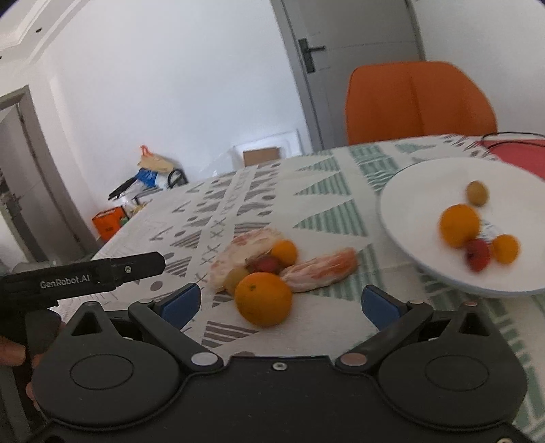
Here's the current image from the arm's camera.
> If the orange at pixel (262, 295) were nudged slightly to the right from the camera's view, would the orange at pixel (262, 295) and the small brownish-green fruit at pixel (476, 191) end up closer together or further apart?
closer together
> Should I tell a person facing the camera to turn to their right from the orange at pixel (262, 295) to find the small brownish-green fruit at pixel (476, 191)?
no
